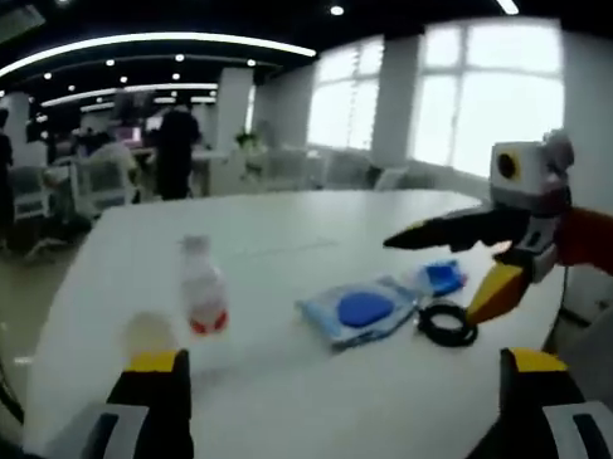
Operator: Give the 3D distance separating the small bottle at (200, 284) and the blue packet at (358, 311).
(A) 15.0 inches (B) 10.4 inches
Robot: B
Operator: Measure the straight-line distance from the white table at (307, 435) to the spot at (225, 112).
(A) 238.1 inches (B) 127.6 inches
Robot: A
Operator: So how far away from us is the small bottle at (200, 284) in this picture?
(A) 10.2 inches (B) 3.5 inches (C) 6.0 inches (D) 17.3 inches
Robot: A
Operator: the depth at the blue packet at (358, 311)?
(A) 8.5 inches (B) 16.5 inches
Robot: B
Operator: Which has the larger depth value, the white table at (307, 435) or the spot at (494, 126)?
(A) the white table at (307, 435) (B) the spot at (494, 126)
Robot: B
